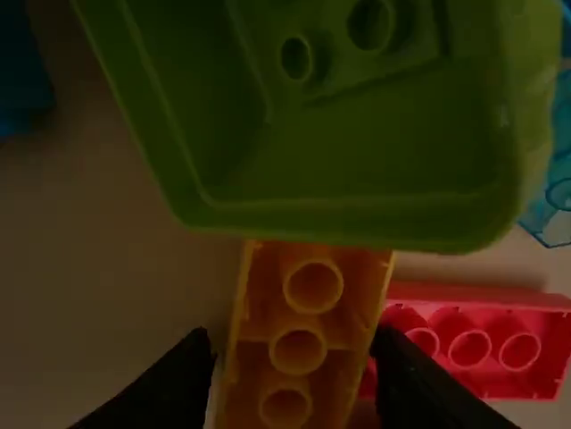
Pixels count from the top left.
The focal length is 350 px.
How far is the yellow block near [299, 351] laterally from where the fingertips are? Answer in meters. right 0.001
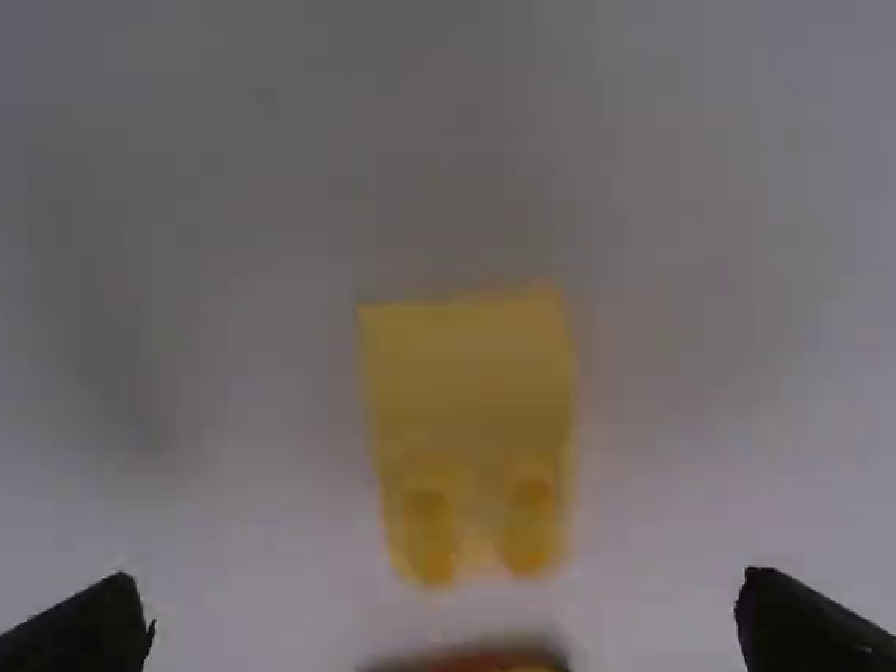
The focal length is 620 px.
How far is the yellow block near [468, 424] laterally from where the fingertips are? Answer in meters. right 0.004
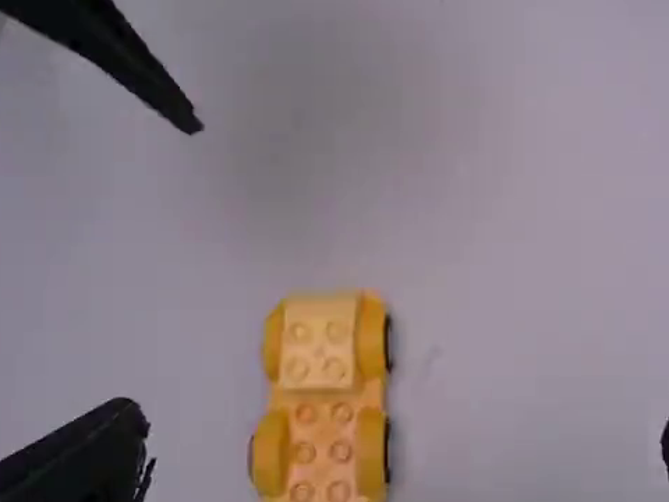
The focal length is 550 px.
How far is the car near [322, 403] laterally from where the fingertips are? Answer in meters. left 0.037
